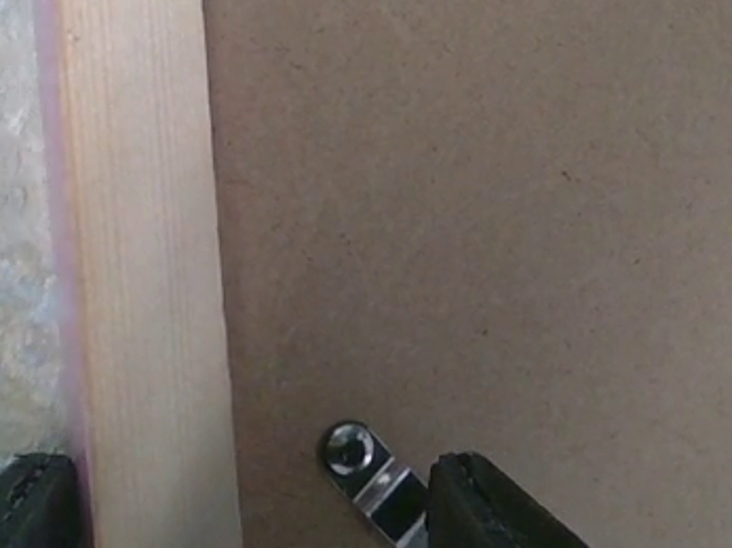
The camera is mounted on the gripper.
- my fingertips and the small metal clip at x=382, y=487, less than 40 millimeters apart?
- yep
